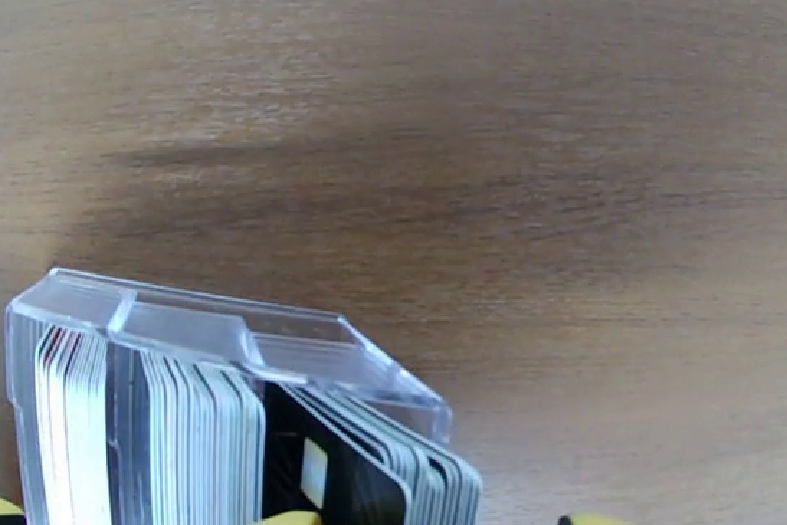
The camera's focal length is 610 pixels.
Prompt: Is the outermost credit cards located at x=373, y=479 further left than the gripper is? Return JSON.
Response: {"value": true}

